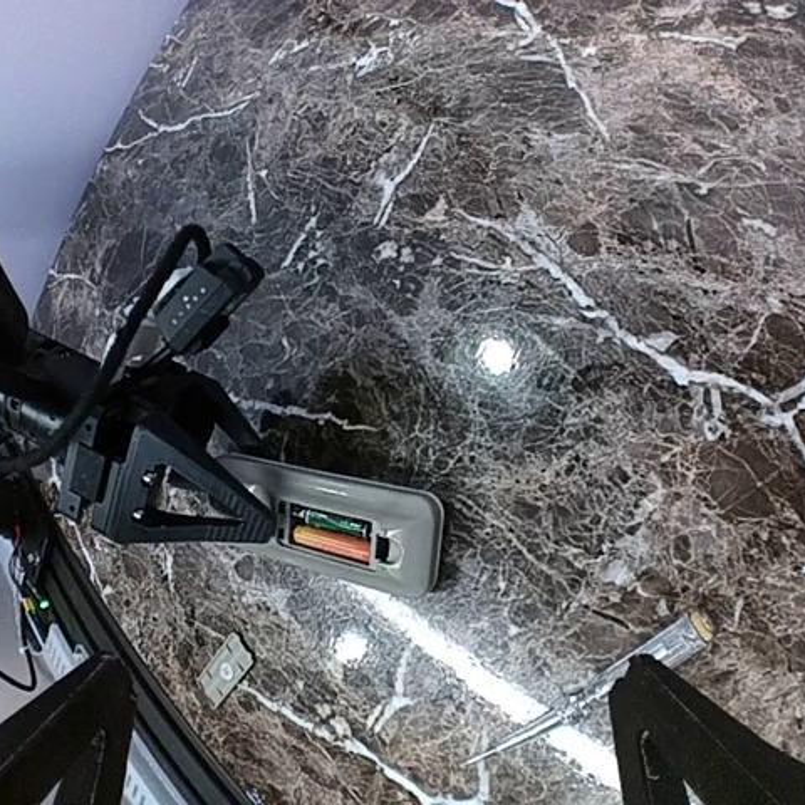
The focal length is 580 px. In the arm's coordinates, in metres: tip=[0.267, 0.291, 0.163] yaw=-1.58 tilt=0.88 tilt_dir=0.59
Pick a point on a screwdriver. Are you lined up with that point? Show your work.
Screwdriver: at (688, 636)
Where the gripper would land if lowered vertically: (585, 603)
Offset right in the picture ≈ 0.043 m
Offset up in the picture ≈ -0.016 m
Picture right, in the arm's axes = (cos(yaw), sin(yaw)) = (cos(-1.58), sin(-1.58)) = (-0.009, -1.000)
Picture up, in the arm's axes = (-sin(yaw), cos(yaw)) = (1.000, -0.009)
Move = offset right × picture right + offset up × picture up = 0.043 × (-0.009, -1.000) + (-0.016) × (1.000, -0.009) = (-0.016, -0.043) m
New position = tip + move = (0.267, 0.291) + (-0.016, -0.043) = (0.251, 0.248) m
Distance to move = √((-0.016)² + (-0.043)²) = 0.046 m
Lined up (within 0.02 m)? 0.046 ≥ 0.02, so no
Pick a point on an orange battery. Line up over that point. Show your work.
Orange battery: at (334, 544)
Where the gripper would land if lowered vertically: (585, 603)
Offset right in the picture ≈ -0.111 m
Offset up in the picture ≈ 0.027 m
Picture right, in the arm's axes = (cos(yaw), sin(yaw)) = (cos(-1.58), sin(-1.58)) = (-0.009, -1.000)
Picture up, in the arm's axes = (-sin(yaw), cos(yaw)) = (1.000, -0.009)
Move = offset right × picture right + offset up × picture up = -0.111 × (-0.009, -1.000) + 0.027 × (1.000, -0.009) = (0.028, 0.111) m
New position = tip + move = (0.267, 0.291) + (0.028, 0.111) = (0.295, 0.402) m
Distance to move = √(0.028² + 0.111²) = 0.114 m
Already lined up (within 0.02 m)? 0.114 ≥ 0.02, so no
